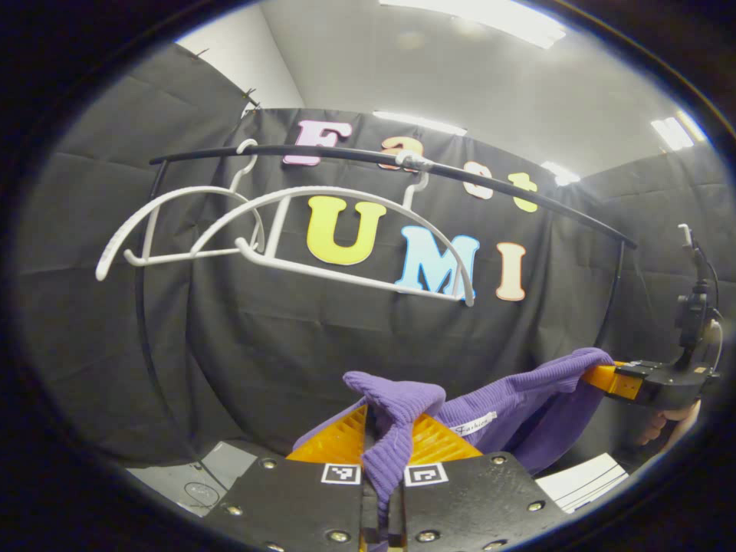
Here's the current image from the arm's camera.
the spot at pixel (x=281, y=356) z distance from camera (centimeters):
97
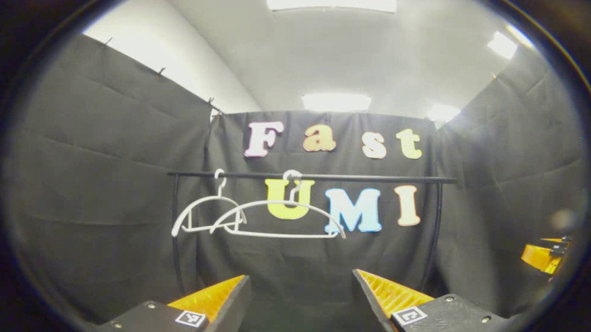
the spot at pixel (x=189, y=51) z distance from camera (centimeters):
168
